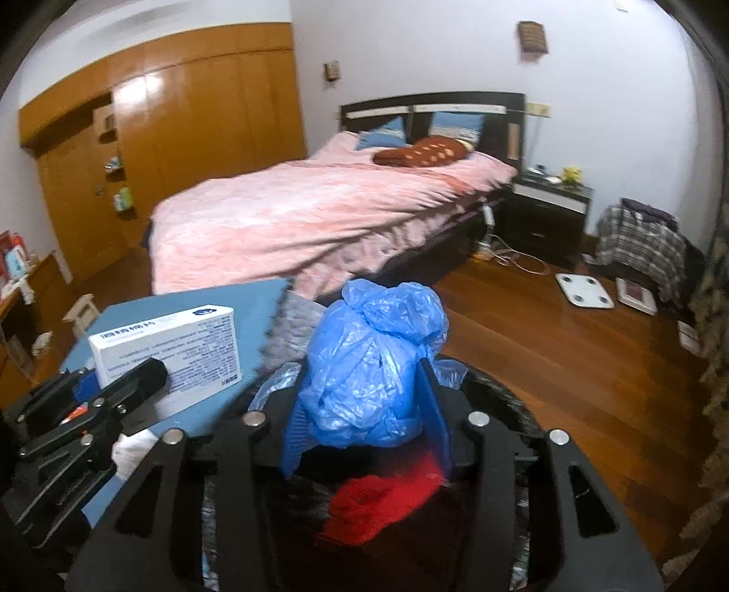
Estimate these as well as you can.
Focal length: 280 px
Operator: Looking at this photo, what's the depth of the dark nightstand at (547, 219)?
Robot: Roughly 128.7 cm.
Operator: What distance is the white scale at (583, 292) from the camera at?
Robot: Roughly 112.9 cm.
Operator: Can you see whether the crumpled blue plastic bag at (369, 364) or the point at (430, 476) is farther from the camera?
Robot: The point at (430, 476).
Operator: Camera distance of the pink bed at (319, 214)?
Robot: Roughly 85.9 cm.
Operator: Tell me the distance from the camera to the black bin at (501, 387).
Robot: Roughly 27.5 cm.
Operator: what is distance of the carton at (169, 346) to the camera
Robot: Roughly 13.3 cm.
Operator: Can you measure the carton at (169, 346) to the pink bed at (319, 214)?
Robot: Roughly 78.5 cm.
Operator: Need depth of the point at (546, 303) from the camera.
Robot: Roughly 112.7 cm.
